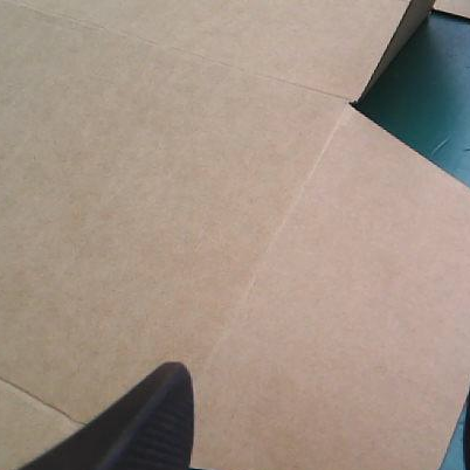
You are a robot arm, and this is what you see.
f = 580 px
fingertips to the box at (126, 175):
101 mm left, 6 mm up, 184 mm forward
